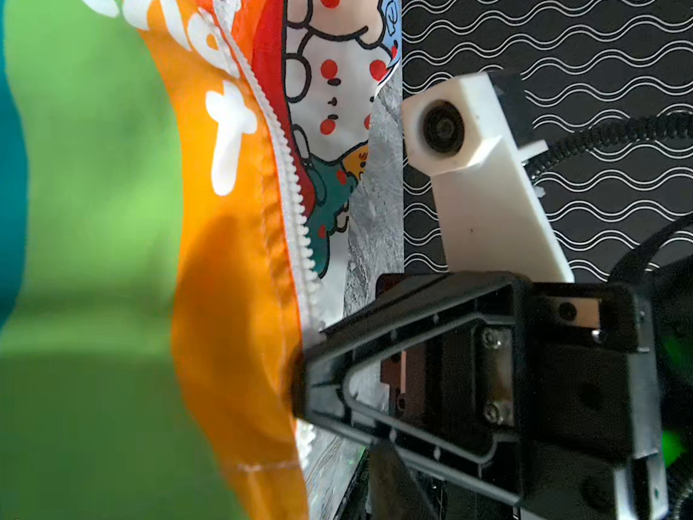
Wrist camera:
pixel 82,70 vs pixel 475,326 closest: pixel 82,70
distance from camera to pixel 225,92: 11 centimetres
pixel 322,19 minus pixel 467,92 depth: 6 centimetres
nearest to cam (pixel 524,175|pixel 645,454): pixel 645,454
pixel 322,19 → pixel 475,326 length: 17 centimetres
